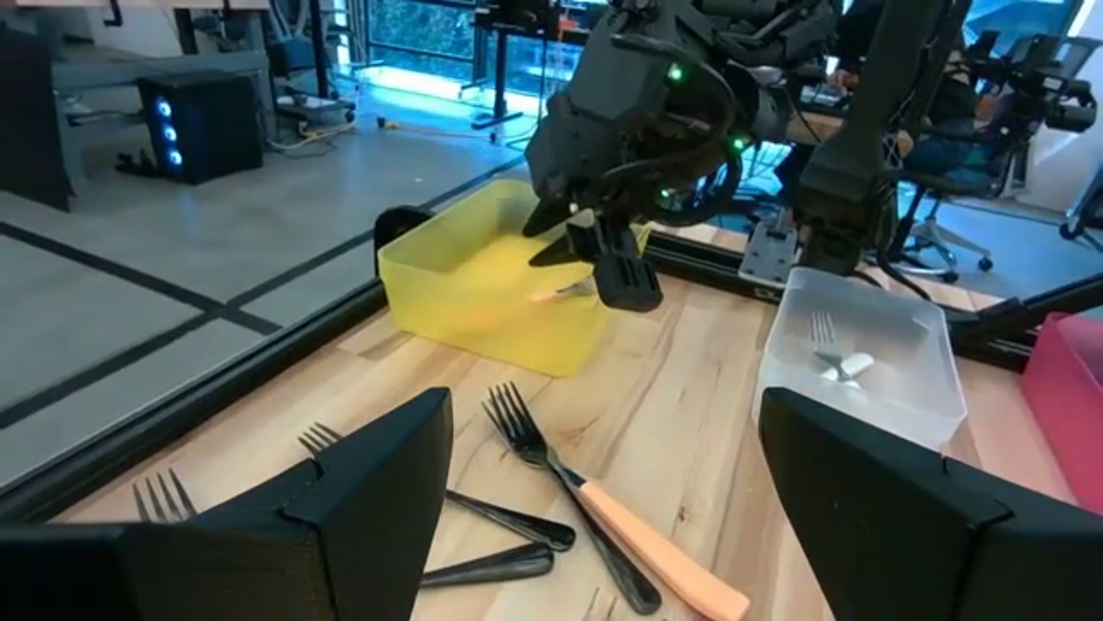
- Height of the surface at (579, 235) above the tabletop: 110 millimetres
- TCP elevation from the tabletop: 199 millimetres
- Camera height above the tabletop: 271 millimetres
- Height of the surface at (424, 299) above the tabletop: 37 millimetres
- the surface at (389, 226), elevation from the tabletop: 22 millimetres
